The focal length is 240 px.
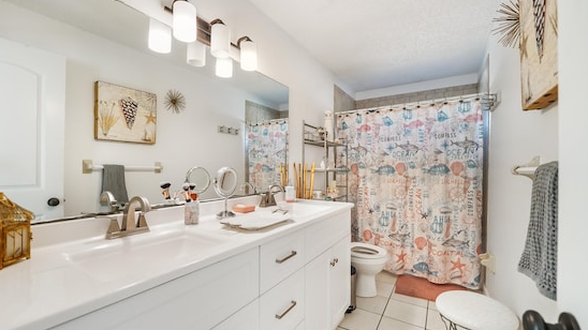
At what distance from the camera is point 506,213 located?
5.09ft

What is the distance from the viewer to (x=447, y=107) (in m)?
2.36

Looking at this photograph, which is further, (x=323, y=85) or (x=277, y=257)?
(x=323, y=85)

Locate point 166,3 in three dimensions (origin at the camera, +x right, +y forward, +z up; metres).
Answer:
(-0.66, 1.26, 0.84)

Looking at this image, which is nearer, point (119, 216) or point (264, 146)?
point (119, 216)

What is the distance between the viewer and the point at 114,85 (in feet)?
3.49

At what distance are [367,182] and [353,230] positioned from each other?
0.59 meters

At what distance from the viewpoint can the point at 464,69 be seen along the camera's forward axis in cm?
290

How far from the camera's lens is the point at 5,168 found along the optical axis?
791 millimetres

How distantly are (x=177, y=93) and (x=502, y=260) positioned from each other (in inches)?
91.5

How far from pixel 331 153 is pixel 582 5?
2544 mm

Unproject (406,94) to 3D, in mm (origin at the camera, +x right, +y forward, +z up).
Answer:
(1555, 3397, 968)

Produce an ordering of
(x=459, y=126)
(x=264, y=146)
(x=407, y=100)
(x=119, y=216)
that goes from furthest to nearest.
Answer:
(x=407, y=100), (x=459, y=126), (x=264, y=146), (x=119, y=216)

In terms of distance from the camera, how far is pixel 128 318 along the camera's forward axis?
56cm

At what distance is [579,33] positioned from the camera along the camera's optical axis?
407mm

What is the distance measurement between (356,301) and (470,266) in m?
1.14

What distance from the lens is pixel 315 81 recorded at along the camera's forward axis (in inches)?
102

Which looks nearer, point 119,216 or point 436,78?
point 119,216

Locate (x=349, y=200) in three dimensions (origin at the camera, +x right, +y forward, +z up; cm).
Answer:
(65, 282, -43)

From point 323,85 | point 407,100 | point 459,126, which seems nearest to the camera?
point 459,126

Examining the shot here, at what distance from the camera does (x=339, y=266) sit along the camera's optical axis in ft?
5.56

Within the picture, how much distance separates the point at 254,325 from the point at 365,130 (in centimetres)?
229

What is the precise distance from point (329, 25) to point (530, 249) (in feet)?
6.54
